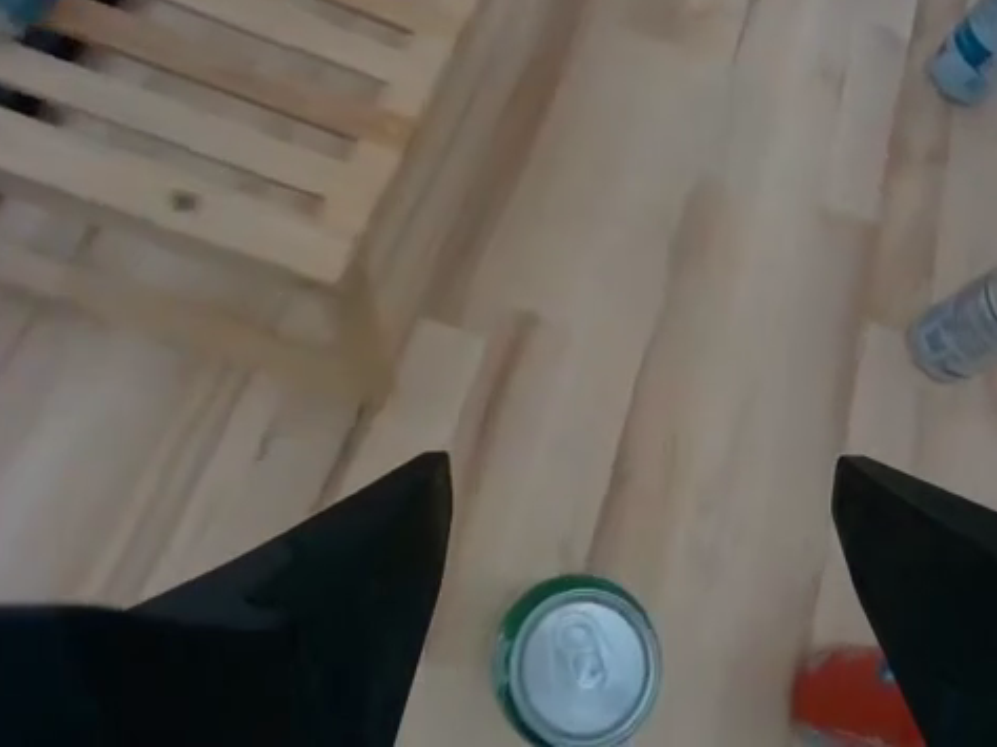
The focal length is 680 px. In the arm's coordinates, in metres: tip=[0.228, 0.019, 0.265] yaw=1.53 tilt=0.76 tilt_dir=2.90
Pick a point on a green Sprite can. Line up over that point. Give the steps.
Green Sprite can: pixel (577, 651)
Spot straight below the gripper: (548, 588)
Error right in the picture ≈ 0.011 m
Error up in the picture ≈ -0.022 m
Picture right, in the arm's axes = (cos(yaw), sin(yaw)) = (cos(1.53), sin(1.53)) = (0.041, 0.999)
Picture up, in the arm's axes = (-sin(yaw), cos(yaw)) = (-0.999, 0.041)
Move = error right × picture right + error up × picture up = 0.011 × (0.041, 0.999) + (-0.022) × (-0.999, 0.041) = (0.022, 0.010) m
Goal = tip + move = (0.228, 0.019) + (0.022, 0.010) = (0.250, 0.029) m
Distance to move = √(0.022² + 0.010²) = 0.024 m
Lined up before the move (within 0.02 m)? 0.024 ≥ 0.02, so no
